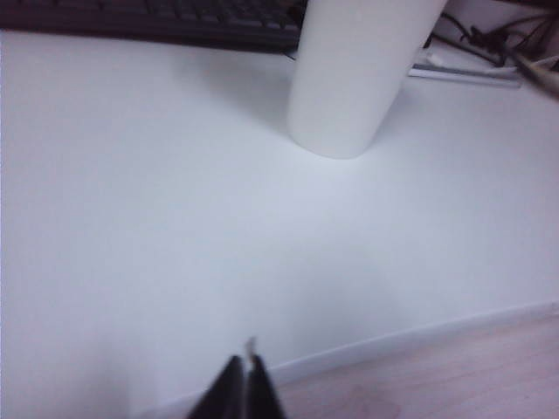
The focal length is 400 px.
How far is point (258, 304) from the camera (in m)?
0.19
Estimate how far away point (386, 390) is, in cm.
17.0
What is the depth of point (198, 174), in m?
0.24
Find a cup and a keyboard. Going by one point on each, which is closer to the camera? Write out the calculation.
Cup: pixel (349, 78), depth ≈ 24.7 cm
Keyboard: pixel (175, 17), depth ≈ 34.4 cm
Compare the depths: 24.7 < 34.4
Closer: cup
